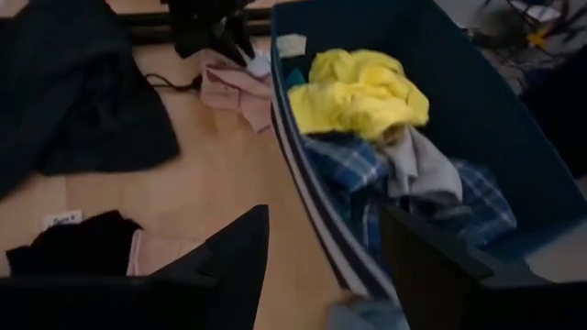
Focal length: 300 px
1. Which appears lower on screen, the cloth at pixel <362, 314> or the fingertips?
The cloth at pixel <362, 314>
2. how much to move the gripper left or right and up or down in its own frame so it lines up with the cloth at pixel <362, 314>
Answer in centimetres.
Right 8.0 cm; down 27.9 cm
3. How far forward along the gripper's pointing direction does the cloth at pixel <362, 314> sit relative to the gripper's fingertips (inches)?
8.5 in
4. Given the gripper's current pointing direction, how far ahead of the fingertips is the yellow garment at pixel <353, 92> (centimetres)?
35.1 cm
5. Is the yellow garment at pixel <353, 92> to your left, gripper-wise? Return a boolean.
False
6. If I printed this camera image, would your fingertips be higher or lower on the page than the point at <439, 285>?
Higher
